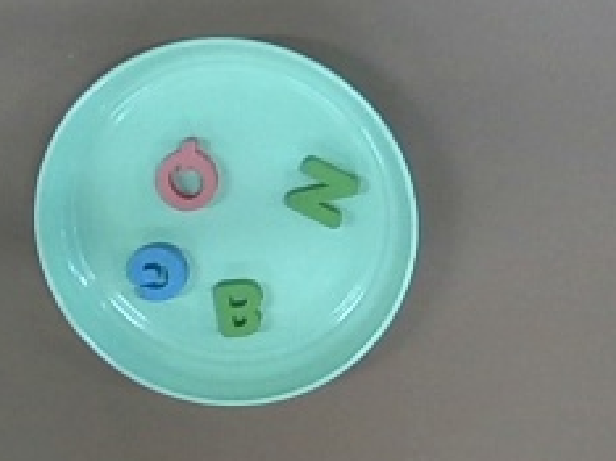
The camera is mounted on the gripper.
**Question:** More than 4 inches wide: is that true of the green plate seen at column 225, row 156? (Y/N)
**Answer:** Y

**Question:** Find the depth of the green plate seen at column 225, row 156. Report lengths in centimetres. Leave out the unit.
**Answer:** 54.1

